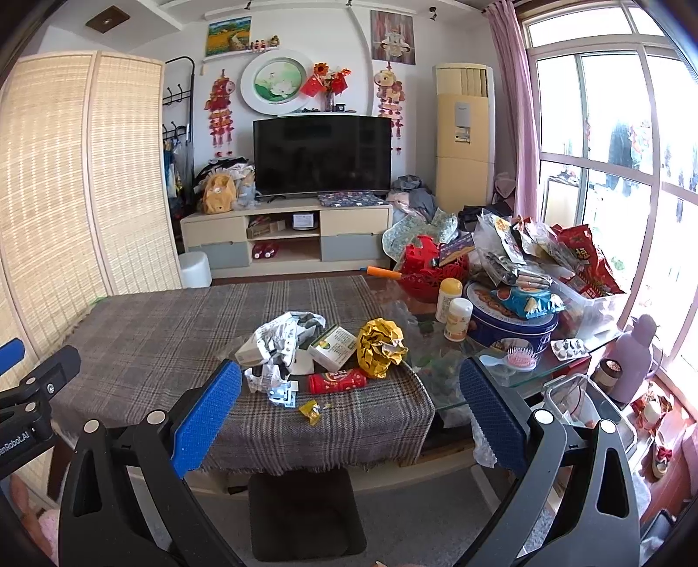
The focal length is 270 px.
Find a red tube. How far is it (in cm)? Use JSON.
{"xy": [338, 380], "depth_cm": 40.8}
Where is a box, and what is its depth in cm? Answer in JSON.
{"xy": [334, 347], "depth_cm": 46.4}
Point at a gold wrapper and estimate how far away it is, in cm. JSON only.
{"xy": [380, 347], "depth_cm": 42.5}
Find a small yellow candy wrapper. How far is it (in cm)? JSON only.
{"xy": [311, 410], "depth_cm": 36.1}
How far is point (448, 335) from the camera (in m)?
0.541
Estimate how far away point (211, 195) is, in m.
1.570
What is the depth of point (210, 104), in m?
1.635
